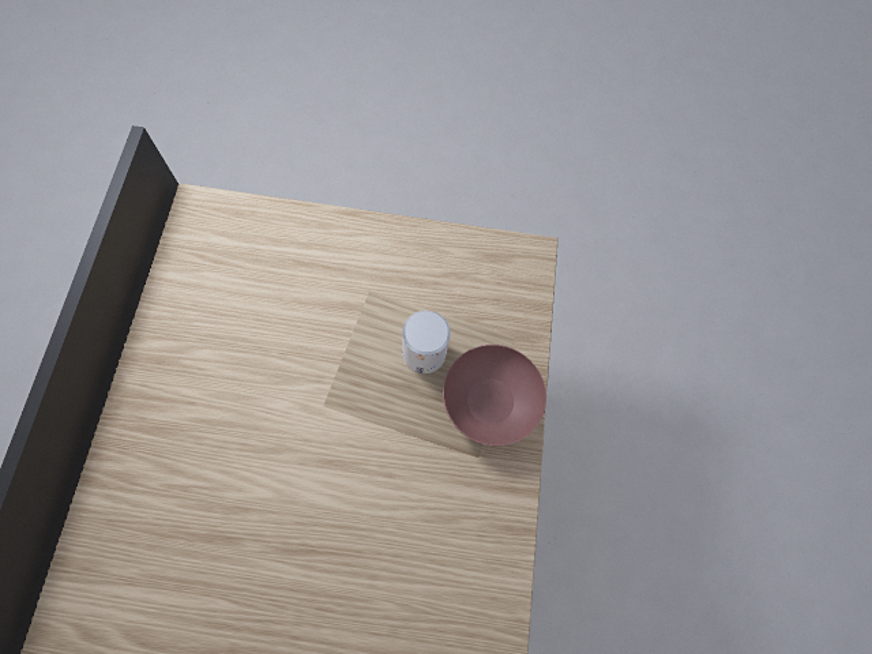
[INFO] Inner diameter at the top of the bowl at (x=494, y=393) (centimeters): 16.2 centimeters
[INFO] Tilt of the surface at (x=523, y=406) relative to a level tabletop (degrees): 36 degrees
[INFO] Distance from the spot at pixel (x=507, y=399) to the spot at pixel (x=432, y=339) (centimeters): 18.1 centimeters
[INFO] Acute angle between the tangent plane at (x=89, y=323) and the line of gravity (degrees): 0 degrees
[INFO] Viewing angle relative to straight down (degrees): 21 degrees
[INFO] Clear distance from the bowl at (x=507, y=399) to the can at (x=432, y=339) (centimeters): 1.9 centimeters
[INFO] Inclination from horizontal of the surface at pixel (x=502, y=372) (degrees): 34 degrees
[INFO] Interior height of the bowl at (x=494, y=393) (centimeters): 5.1 centimeters
